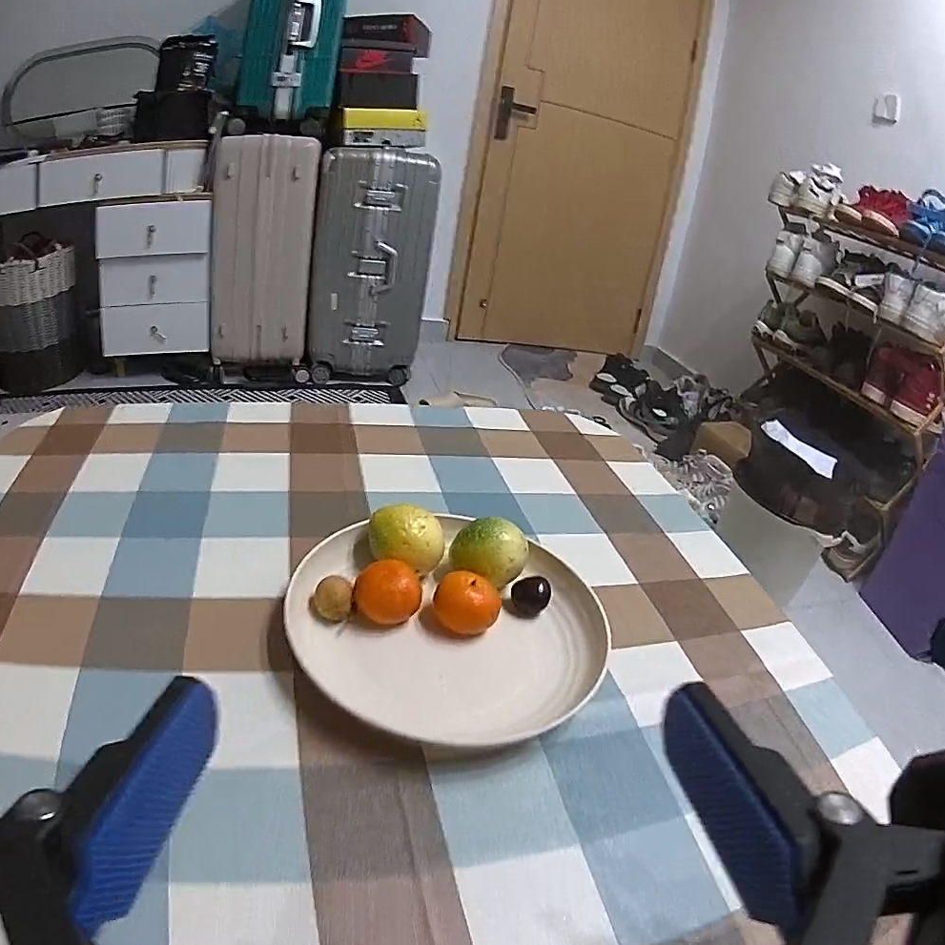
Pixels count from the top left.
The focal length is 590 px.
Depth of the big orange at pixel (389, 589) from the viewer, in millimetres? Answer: 350 millimetres.
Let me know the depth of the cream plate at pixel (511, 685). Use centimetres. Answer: 33.9 centimetres.
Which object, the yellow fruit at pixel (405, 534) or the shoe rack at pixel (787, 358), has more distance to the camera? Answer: The shoe rack.
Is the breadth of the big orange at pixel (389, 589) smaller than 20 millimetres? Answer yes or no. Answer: No.
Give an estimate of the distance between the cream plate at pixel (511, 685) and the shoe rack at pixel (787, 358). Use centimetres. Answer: 159.9 centimetres.
